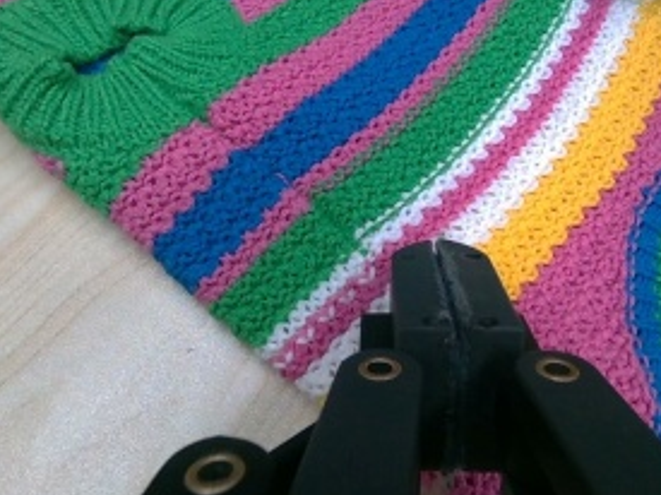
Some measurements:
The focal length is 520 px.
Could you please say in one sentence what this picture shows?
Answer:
A black robotic gripper is positioned over a colourful striped knitted item lying on a light wood-grain surface.
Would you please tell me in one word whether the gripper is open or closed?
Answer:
Closed
Now determine: pixel (486,267) or pixel (229,306), which is farther from the camera?
Answer:
Pixel (229,306).
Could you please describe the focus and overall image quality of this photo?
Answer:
The image is slightly soft and low in resolution, though the main shapes and colours are clear.
If I'm looking through this camera, how far away is the sweater at (602,145)? Roughly is fine.
Answer:
12 cm.
How much distance separates the camera from pixel (258,335)? Roughly is fine.
Answer:
11 cm.
Give me the direct distance from pixel (469,193) to the sweater at (602,145). Roughly is fine.
Answer:
4 cm.
